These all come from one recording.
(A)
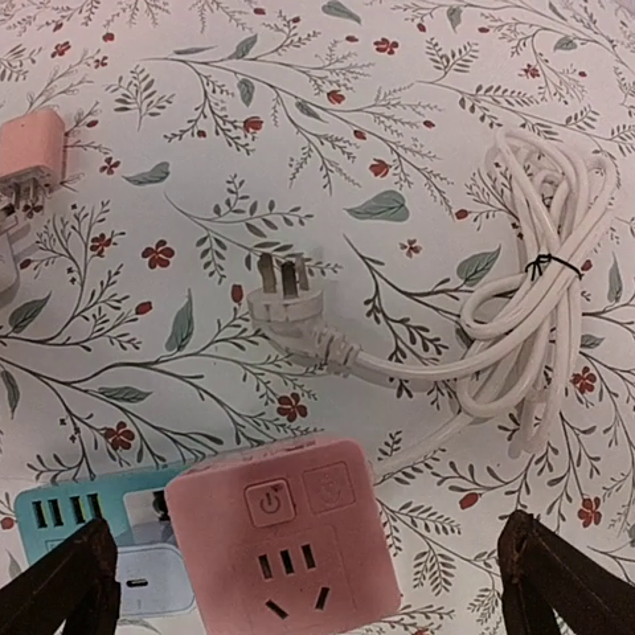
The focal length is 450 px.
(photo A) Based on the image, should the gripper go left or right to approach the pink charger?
Left
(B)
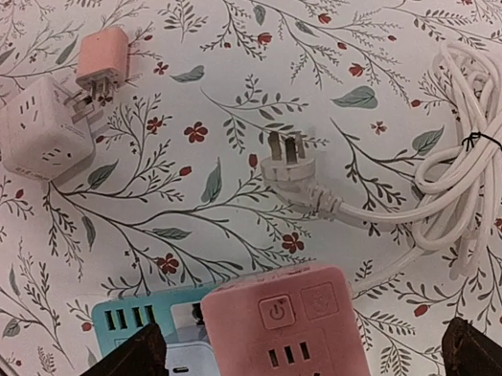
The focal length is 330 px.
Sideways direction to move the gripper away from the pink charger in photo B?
Right
